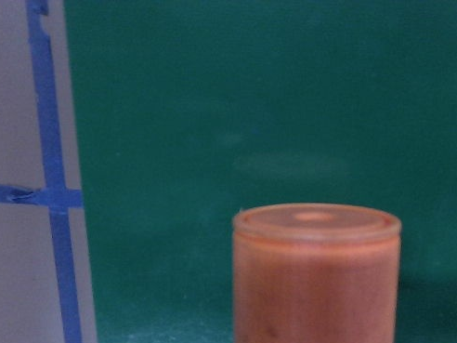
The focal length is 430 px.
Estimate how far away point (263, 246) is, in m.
0.117
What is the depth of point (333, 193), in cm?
15.6
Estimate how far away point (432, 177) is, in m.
0.156
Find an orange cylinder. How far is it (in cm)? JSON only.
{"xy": [317, 265], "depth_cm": 11.4}
